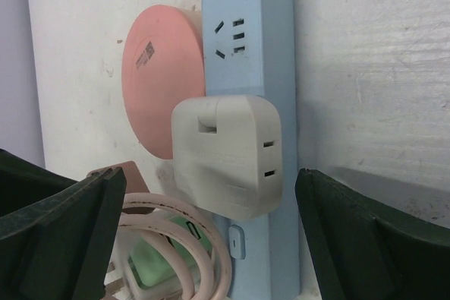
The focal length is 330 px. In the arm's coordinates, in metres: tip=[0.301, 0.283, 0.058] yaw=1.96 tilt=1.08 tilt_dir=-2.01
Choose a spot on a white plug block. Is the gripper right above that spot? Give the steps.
White plug block: at (226, 126)
Where the gripper would land: (220, 170)
Error right in the picture ~ 0.002 m
Error up in the picture ~ 0.021 m
Picture right, in the arm's axes = (cos(yaw), sin(yaw)) = (cos(1.96), sin(1.96)) = (-0.379, 0.925)
Picture up, in the arm's axes = (-sin(yaw), cos(yaw)) = (-0.925, -0.379)
Move = error right * picture right + error up * picture up = 0.002 * (-0.379, 0.925) + 0.021 * (-0.925, -0.379) = (-0.020, -0.006) m
Goal = tip + move = (0.301, 0.283) + (-0.020, -0.006) = (0.281, 0.277) m
Length of the move = sqrt((-0.020)**2 + (-0.006)**2) = 0.021 m
Lined up (within 0.02 m)? 0.021 >= 0.02, so no
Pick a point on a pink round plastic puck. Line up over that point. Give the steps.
Pink round plastic puck: at (163, 76)
Where the gripper would land: (220, 170)
Error right in the picture ~ -0.073 m
Error up in the picture ~ 0.043 m
Picture right, in the arm's axes = (cos(yaw), sin(yaw)) = (cos(1.96), sin(1.96)) = (-0.379, 0.925)
Picture up, in the arm's axes = (-sin(yaw), cos(yaw)) = (-0.925, -0.379)
Move = error right * picture right + error up * picture up = -0.073 * (-0.379, 0.925) + 0.043 * (-0.925, -0.379) = (-0.012, -0.084) m
Goal = tip + move = (0.301, 0.283) + (-0.012, -0.084) = (0.289, 0.199) m
Length of the move = sqrt((-0.012)**2 + (-0.084)**2) = 0.085 m
Lined up already (within 0.02 m)? 0.085 >= 0.02, so no
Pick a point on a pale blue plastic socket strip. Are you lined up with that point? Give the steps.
Pale blue plastic socket strip: at (248, 7)
Where the gripper would land: (220, 170)
Error right in the picture ~ -0.001 m
Error up in the picture ~ 0.074 m
Picture right, in the arm's axes = (cos(yaw), sin(yaw)) = (cos(1.96), sin(1.96)) = (-0.379, 0.925)
Picture up, in the arm's axes = (-sin(yaw), cos(yaw)) = (-0.925, -0.379)
Move = error right * picture right + error up * picture up = -0.001 * (-0.379, 0.925) + 0.074 * (-0.925, -0.379) = (-0.068, -0.029) m
Goal = tip + move = (0.301, 0.283) + (-0.068, -0.029) = (0.233, 0.254) m
Length of the move = sqrt((-0.068)**2 + (-0.029)**2) = 0.074 m
Lined up (within 0.02 m)? 0.074 >= 0.02, so no
